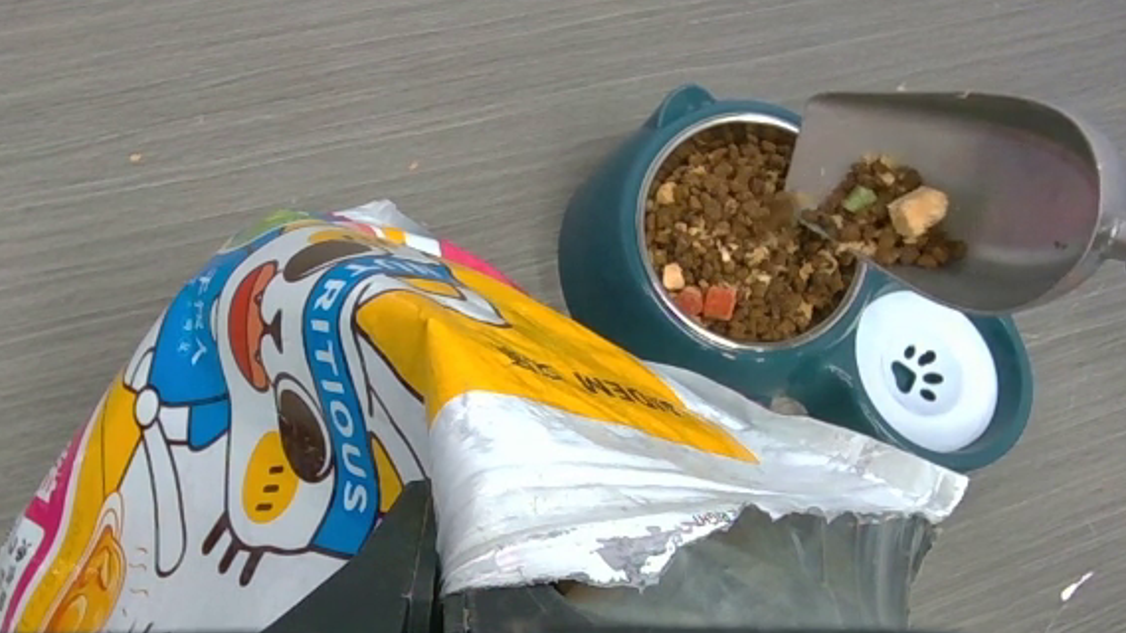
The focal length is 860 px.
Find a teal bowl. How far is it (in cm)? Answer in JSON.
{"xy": [905, 368], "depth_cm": 46.7}
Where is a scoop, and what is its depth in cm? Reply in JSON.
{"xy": [1028, 171], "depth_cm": 31.3}
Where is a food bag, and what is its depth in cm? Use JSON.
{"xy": [351, 368], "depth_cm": 15.7}
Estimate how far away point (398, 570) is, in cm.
10.2
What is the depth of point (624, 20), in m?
0.516
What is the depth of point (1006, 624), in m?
0.456
